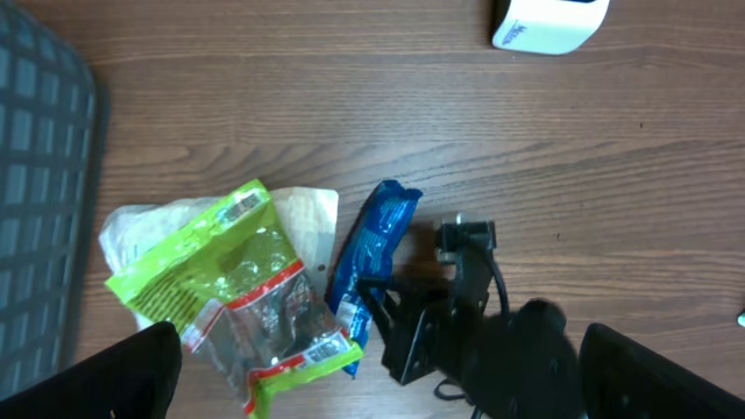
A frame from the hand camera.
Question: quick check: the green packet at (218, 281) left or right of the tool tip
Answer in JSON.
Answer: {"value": "left"}

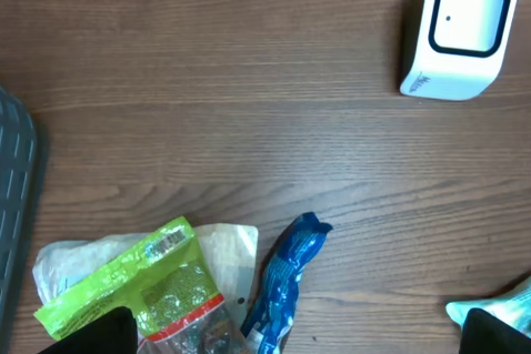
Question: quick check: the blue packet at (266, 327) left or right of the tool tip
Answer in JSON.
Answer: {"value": "left"}

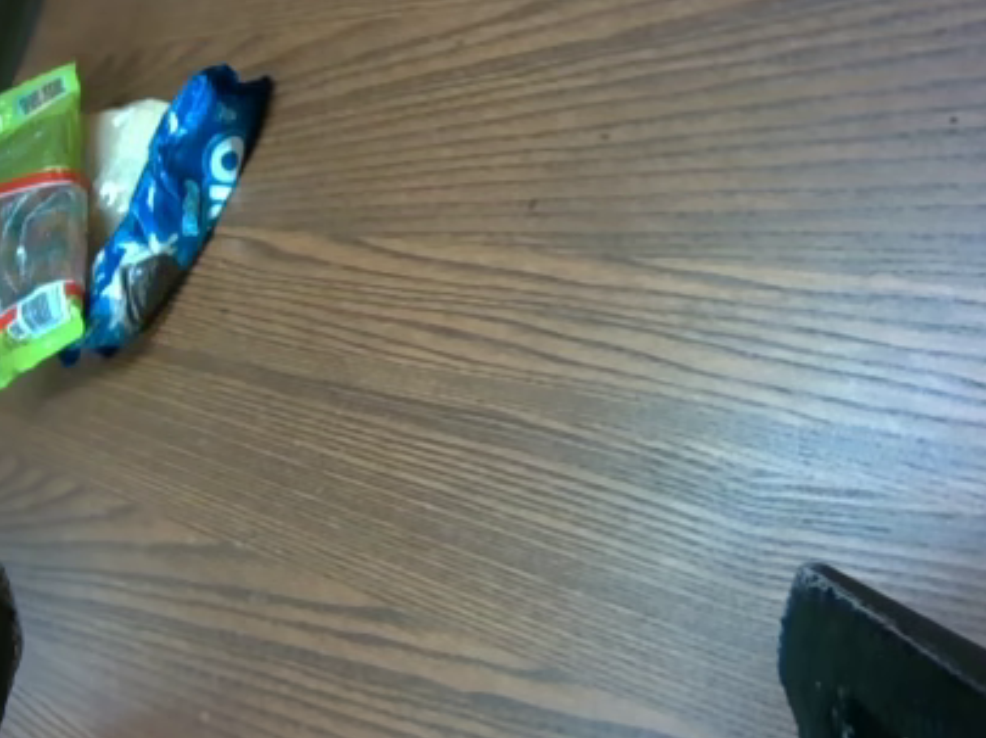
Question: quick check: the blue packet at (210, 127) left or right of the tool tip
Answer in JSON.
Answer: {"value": "left"}

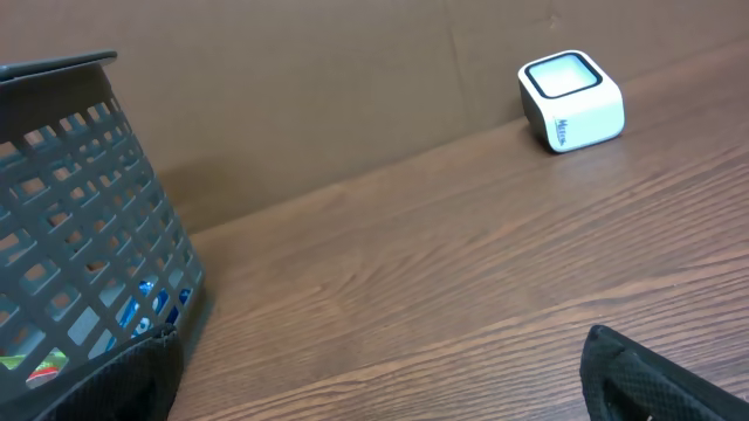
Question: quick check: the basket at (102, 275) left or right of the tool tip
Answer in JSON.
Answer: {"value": "left"}

